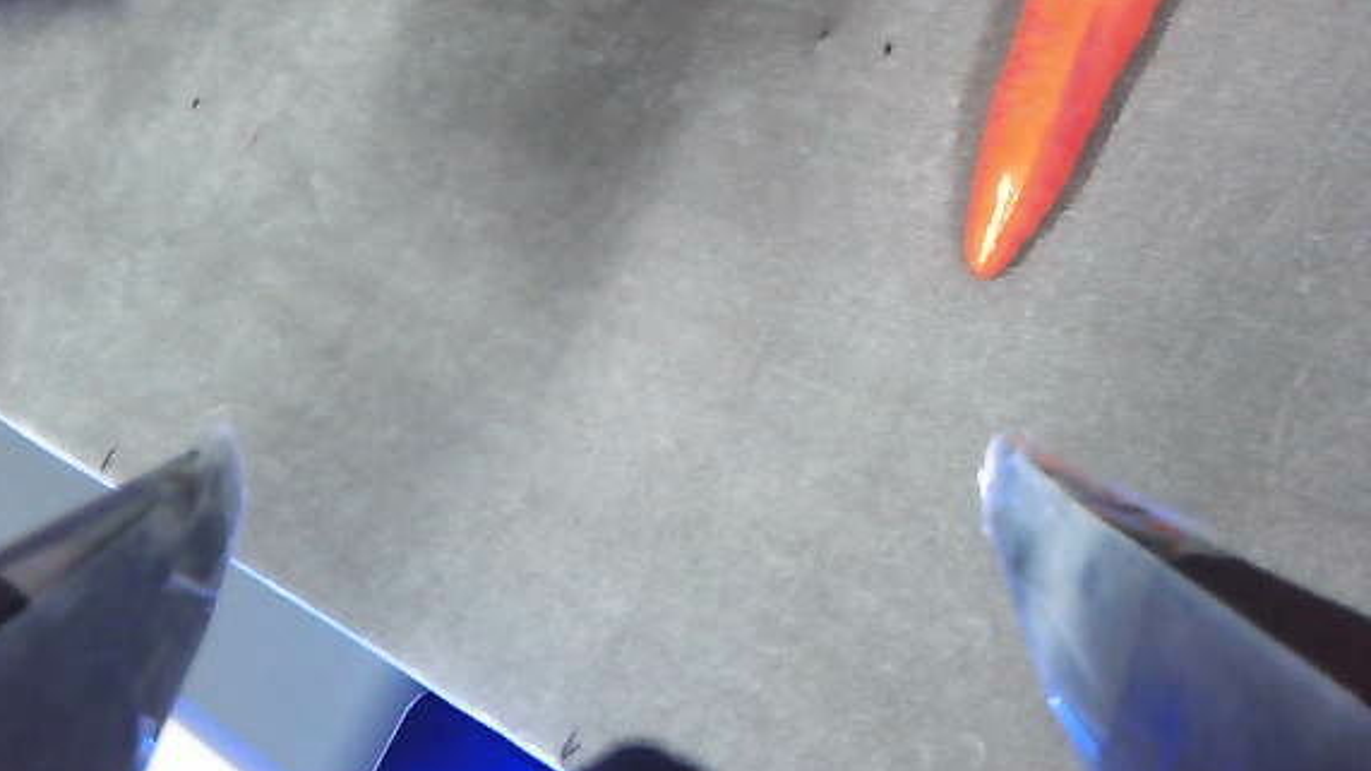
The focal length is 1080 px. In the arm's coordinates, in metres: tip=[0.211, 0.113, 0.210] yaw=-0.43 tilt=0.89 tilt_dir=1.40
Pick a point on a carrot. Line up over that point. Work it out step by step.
Carrot: pixel (1084, 46)
Where the gripper would land: (830, 670)
Offset right in the picture ≈ 0.093 m
Offset up in the picture ≈ 0.166 m
Picture right, in the arm's axes = (cos(yaw), sin(yaw)) = (cos(-0.43), sin(-0.43)) = (0.909, -0.417)
Picture up, in the arm's axes = (-sin(yaw), cos(yaw)) = (0.417, 0.909)
Move = offset right · picture right + offset up · picture up = 0.093 · (0.909, -0.417) + 0.166 · (0.417, 0.909) = (0.154, 0.112) m
Goal = tip + move = (0.211, 0.113) + (0.154, 0.112) = (0.365, 0.225) m
Distance to move = √(0.154² + 0.112²) = 0.190 m
Already lined up (within 0.02 m)? 0.190 ≥ 0.02, so no
